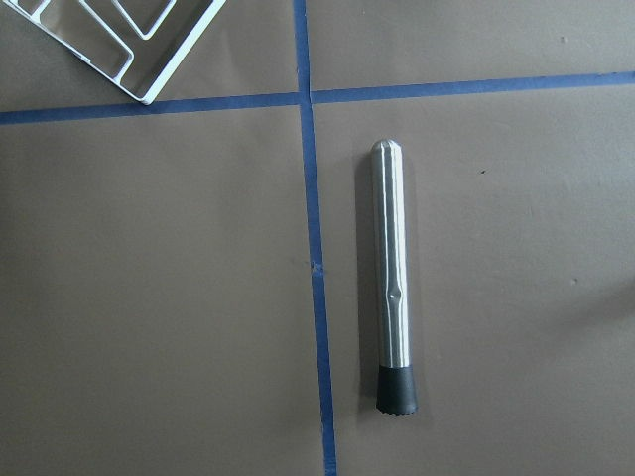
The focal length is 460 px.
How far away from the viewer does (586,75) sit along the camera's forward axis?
0.363 metres

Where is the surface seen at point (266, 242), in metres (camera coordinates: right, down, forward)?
(-0.041, 0.001, 0.364)

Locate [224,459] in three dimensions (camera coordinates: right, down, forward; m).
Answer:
(-0.075, 0.176, 0.370)

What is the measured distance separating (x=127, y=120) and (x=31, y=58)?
0.088 meters

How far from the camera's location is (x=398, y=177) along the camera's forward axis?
1.154 ft

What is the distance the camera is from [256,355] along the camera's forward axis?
0.367 m

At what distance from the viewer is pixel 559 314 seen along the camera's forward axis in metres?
0.371

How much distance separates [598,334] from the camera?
0.372m

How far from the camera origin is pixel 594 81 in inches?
14.31

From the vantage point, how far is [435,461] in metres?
0.374

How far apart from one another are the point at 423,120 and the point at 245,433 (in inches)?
11.27

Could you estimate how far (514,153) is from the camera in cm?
36.5

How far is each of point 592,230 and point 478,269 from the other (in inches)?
3.81

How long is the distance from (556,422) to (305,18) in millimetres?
381

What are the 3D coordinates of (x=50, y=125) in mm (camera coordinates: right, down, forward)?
(-208, -89, 357)

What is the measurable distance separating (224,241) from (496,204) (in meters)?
0.217

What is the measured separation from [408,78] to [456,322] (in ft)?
0.646

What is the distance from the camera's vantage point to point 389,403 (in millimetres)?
346
